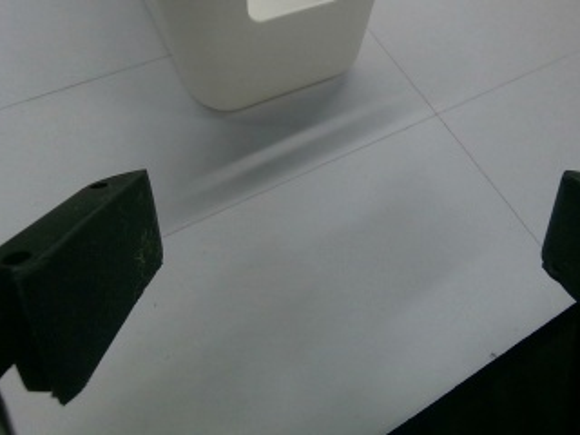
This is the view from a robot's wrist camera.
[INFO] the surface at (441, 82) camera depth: 20.6 cm
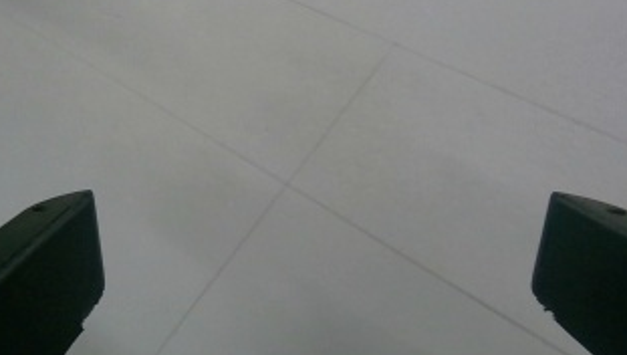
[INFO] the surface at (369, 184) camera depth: 19.0 cm
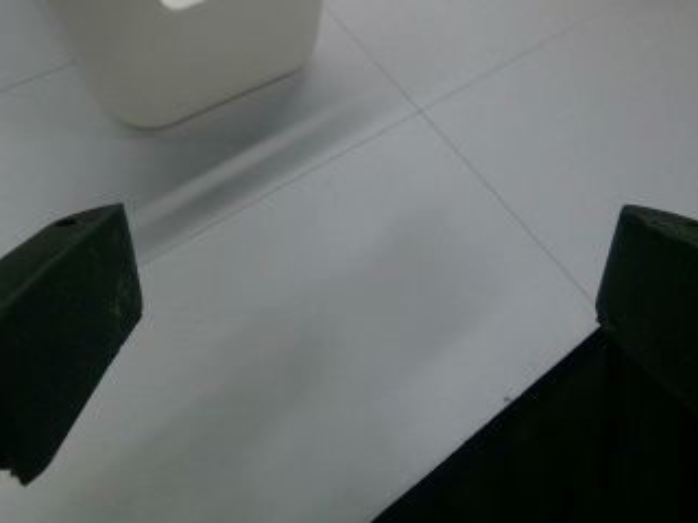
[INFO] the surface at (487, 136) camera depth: 19.8 cm
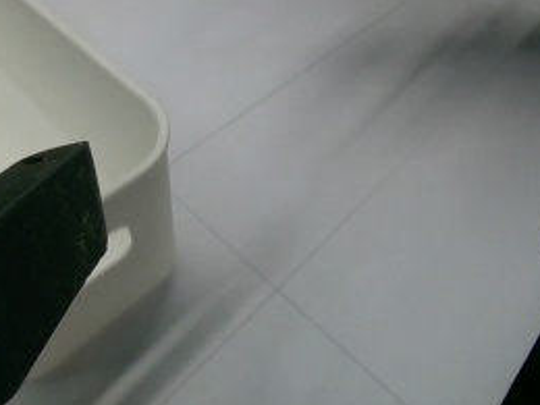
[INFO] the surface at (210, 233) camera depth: 23.1 cm
